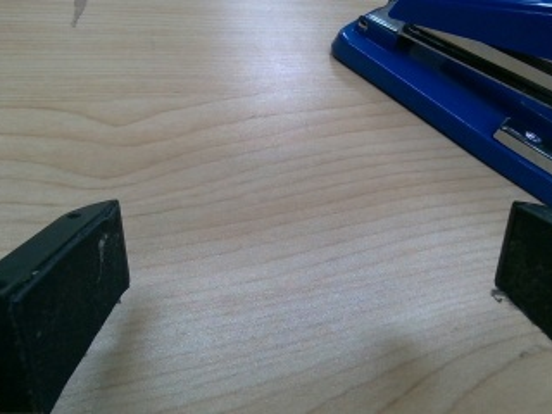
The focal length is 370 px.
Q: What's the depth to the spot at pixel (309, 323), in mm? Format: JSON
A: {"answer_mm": 107}
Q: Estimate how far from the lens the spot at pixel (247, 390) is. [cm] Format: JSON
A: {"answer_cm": 9.5}
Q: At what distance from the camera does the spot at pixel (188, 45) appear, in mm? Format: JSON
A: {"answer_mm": 173}
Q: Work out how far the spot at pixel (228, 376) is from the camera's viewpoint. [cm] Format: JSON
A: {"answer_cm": 9.6}
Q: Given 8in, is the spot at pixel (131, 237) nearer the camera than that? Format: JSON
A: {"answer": true}
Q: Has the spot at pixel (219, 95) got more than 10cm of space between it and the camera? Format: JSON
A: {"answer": true}
